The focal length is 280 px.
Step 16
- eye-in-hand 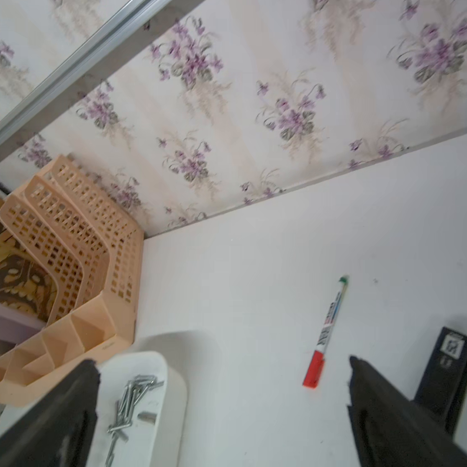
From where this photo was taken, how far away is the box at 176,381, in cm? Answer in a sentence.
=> From the lens, the box at 176,381 is about 41.0 centimetres away.
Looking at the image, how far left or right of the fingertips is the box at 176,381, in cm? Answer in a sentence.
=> The lateral move that lines the hand up with the box at 176,381 is 5.9 centimetres left.
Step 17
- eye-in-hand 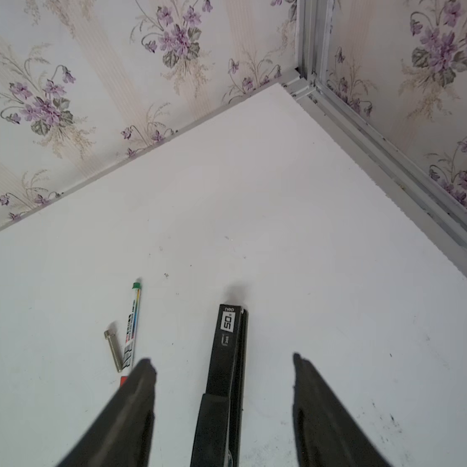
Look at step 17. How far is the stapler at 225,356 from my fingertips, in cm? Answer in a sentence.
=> The gap between the jaw tips and the stapler at 225,356 is about 19.5 centimetres.
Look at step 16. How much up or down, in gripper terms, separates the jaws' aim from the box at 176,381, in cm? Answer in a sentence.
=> Viewed through the wrist-mounted camera, the box at 176,381 is displaced vertically from the gripper's boresight by 29.7 centimetres down.
